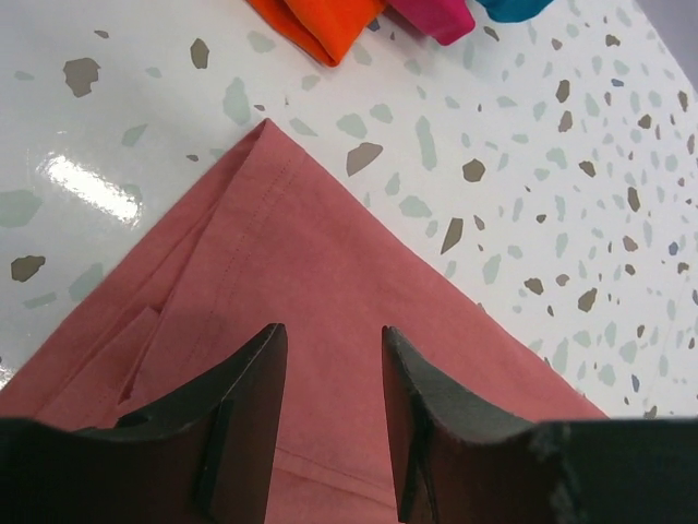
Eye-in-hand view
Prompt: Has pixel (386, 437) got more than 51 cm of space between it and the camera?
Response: Nope.

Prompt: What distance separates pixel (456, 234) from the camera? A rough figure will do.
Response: 26 cm.

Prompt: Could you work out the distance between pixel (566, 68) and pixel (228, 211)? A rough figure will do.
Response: 27 cm.

